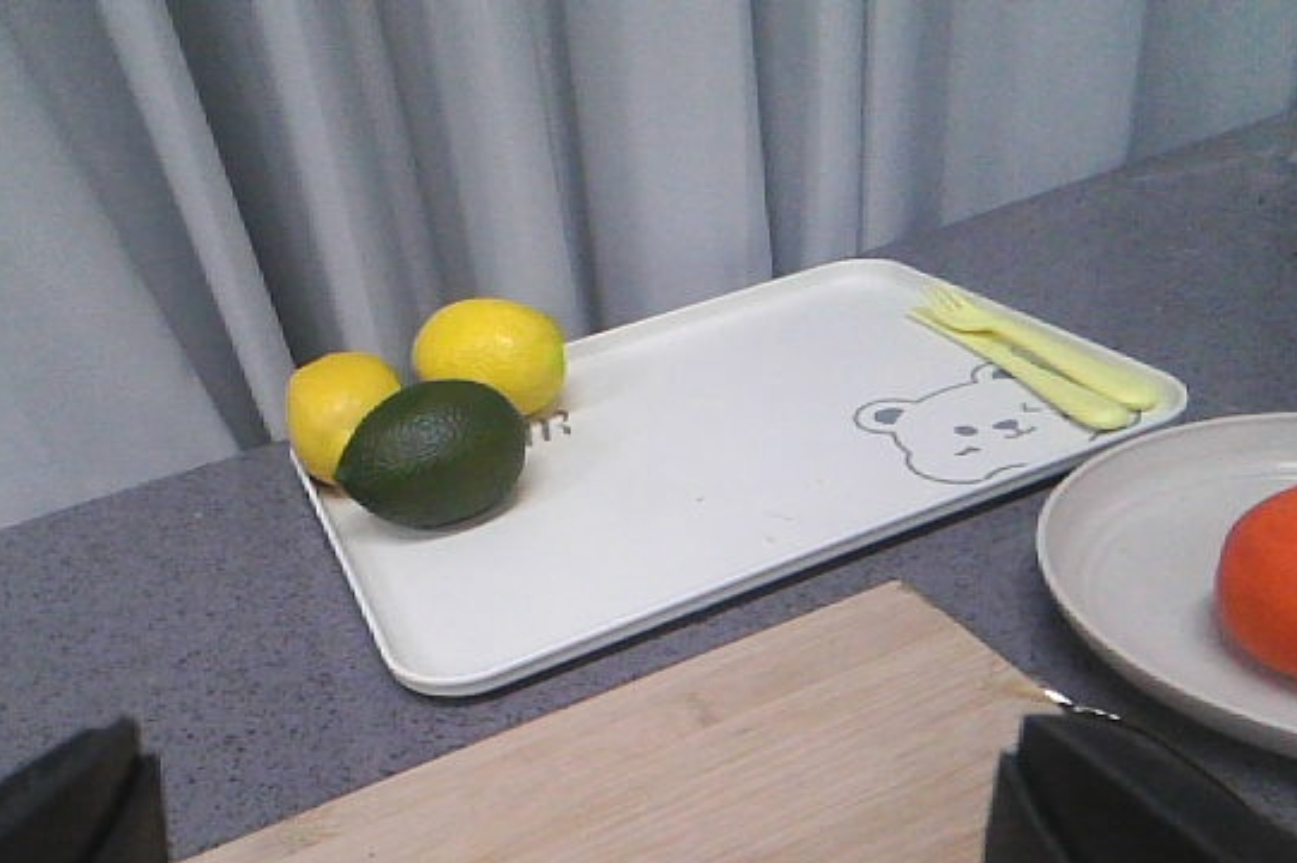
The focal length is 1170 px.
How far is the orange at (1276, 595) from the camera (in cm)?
37.4
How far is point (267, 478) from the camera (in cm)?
62.0
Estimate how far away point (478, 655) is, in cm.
45.6
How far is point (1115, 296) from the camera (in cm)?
65.3
